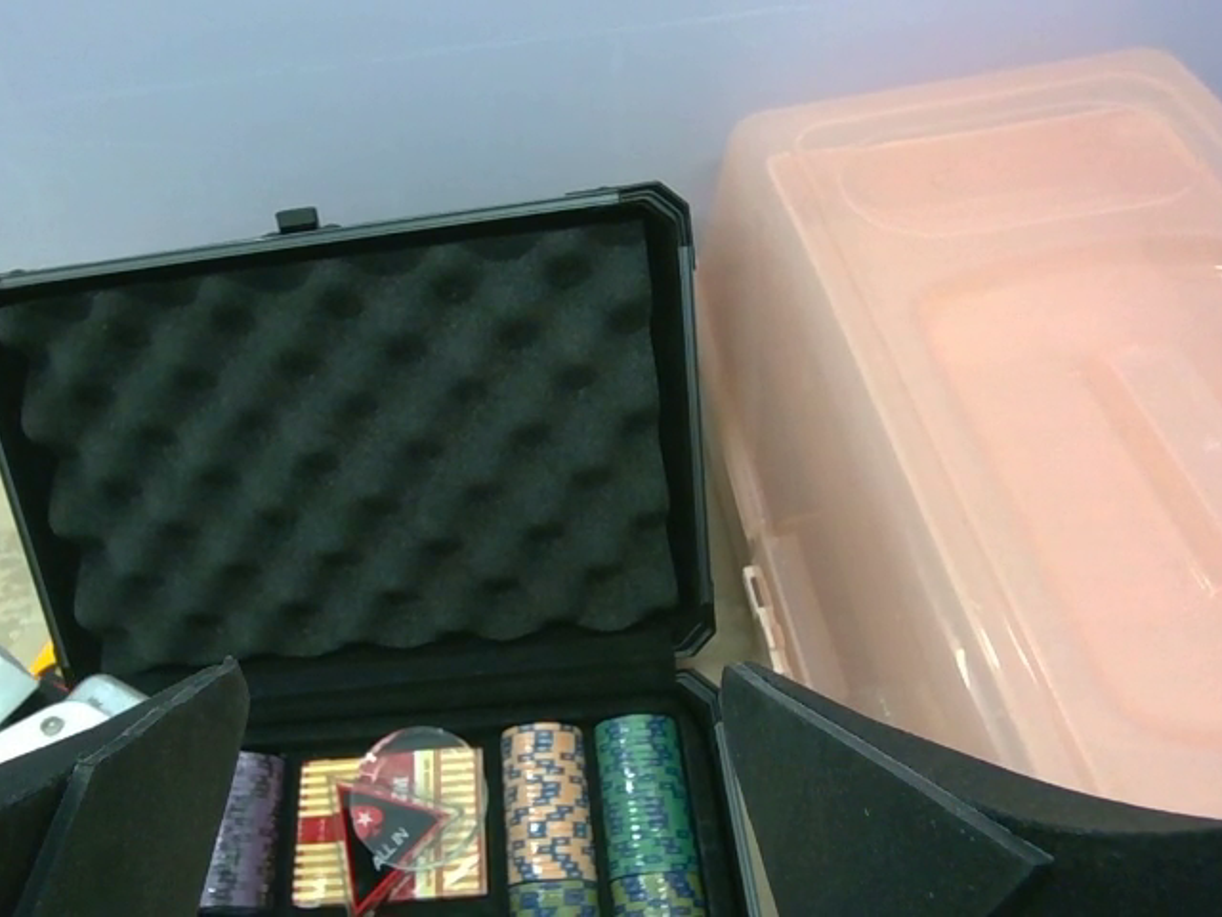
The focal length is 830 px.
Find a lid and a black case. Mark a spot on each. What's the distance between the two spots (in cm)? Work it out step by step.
Lid: pixel (342, 430), depth: about 38.3 cm
Black case: pixel (579, 669), depth: about 39.7 cm
Difference in the image plane: about 15.8 cm
Depth difference = 39.7 - 38.3 = 1.4 cm
Distance = sqrt(difference in the image plane^2 + depth difference^2) = sqrt(15.8^2 + 1.4^2) = 15.9 cm
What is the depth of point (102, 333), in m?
0.371
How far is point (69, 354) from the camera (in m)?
0.374
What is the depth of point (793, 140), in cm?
35.6
